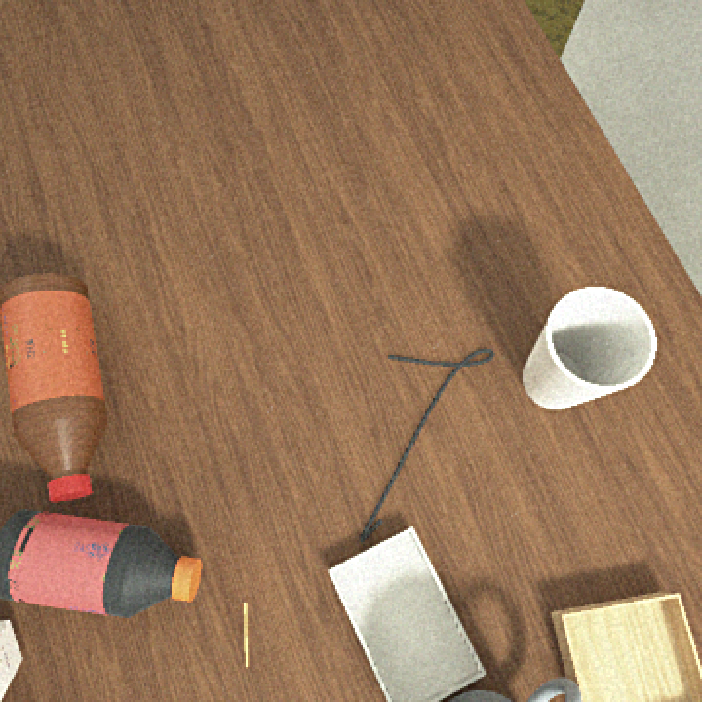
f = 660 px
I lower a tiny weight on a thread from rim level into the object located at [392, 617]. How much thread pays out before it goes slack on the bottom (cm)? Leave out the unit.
1.4
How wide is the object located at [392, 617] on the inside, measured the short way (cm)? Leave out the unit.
6.8
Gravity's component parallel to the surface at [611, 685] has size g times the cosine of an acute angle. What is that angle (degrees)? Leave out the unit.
90
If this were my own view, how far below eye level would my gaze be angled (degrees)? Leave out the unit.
73
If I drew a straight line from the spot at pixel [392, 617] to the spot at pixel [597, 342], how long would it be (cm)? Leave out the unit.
26.8
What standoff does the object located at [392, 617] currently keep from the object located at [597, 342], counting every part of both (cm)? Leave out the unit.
14.7
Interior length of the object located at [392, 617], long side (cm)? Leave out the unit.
11.1
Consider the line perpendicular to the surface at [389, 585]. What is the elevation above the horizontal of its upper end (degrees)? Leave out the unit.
90
